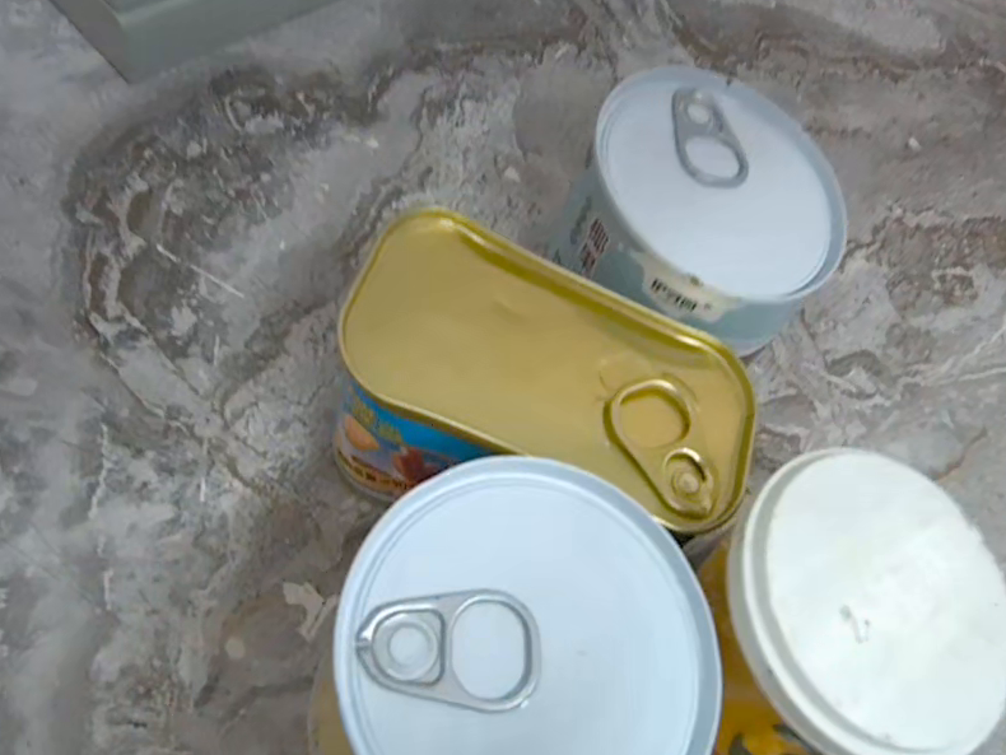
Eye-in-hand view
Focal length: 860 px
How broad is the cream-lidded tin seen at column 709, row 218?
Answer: 73 mm
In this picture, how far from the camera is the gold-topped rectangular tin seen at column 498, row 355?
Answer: 201 mm
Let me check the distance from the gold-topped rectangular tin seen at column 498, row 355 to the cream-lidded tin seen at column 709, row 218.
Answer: 70 mm
